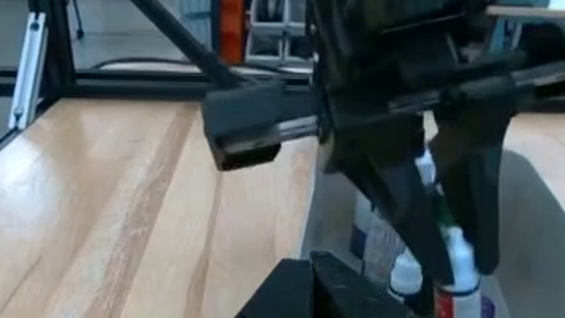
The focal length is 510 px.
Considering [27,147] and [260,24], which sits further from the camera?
[260,24]

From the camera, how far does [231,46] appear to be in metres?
2.444

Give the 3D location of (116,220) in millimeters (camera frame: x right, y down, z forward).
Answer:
(-131, 49, 398)

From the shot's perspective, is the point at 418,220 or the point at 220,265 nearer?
the point at 418,220

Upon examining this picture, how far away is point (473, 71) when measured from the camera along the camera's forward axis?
0.219 meters

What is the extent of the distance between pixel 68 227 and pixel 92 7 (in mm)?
4256

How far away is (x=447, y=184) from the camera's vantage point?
0.782ft

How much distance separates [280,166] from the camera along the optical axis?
499 millimetres

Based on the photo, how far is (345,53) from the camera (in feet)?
0.705

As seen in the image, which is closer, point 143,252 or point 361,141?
point 361,141

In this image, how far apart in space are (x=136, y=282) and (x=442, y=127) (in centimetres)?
21.3

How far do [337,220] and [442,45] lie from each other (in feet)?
0.618

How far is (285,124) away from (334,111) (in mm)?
21

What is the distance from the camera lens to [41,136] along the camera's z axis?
0.543 m

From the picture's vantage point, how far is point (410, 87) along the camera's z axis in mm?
215

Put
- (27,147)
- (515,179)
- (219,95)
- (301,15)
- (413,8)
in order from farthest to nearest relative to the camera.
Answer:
(301,15) > (27,147) > (515,179) > (219,95) > (413,8)

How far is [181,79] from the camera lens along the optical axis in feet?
2.295

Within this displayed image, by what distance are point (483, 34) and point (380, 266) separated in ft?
0.490

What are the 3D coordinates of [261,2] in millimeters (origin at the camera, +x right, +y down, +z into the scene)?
(-89, -658, 2198)

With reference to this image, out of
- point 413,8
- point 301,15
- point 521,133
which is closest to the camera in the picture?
point 413,8

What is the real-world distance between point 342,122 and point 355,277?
121mm

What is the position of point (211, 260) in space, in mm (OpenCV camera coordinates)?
(-50, 71, 356)

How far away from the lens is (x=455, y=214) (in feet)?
0.768
